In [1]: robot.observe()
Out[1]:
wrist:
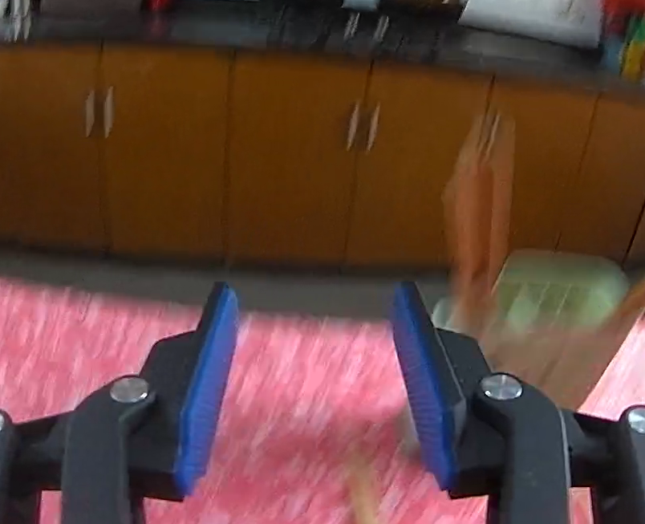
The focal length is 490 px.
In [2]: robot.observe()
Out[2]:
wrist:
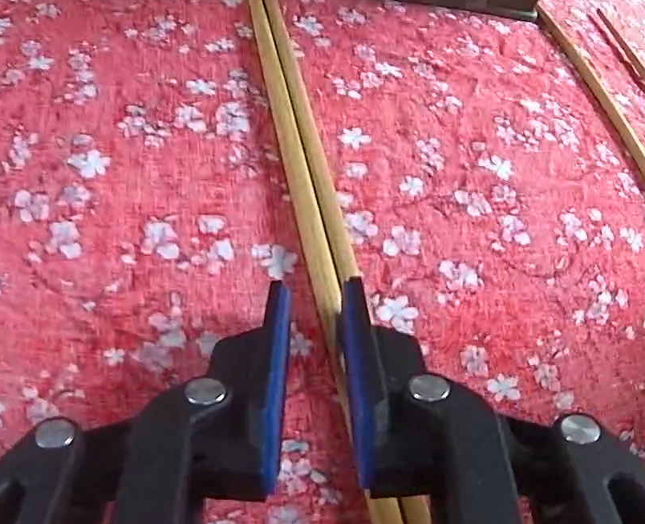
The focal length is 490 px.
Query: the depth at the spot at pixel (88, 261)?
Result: 13.0 centimeters
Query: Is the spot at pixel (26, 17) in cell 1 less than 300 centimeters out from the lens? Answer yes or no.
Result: yes
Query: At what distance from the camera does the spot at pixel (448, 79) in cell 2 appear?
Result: 19.6 centimeters
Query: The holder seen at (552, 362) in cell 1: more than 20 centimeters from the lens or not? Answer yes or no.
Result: yes
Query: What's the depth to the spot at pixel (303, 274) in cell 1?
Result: 162.2 centimeters
